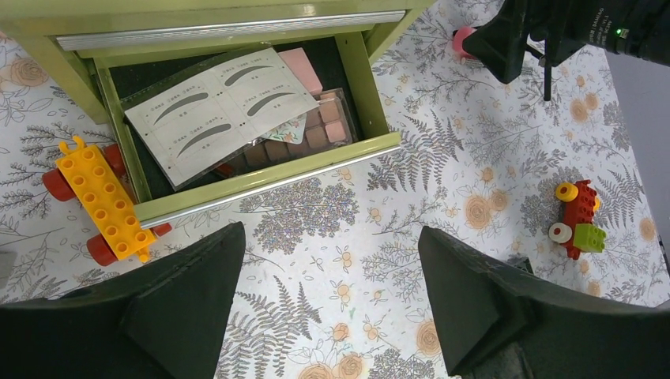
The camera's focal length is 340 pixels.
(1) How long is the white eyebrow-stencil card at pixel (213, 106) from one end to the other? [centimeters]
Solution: Approx. 15 centimeters.
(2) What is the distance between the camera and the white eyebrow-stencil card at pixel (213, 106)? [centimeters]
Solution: Approx. 30 centimeters.
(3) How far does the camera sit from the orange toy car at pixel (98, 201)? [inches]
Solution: Approx. 11 inches.
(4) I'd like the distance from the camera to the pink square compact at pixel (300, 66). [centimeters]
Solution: Approx. 35 centimeters.
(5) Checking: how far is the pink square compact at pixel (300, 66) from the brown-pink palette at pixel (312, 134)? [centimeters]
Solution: Approx. 7 centimeters.
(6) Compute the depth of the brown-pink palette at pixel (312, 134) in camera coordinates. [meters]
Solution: Approx. 0.34 meters.
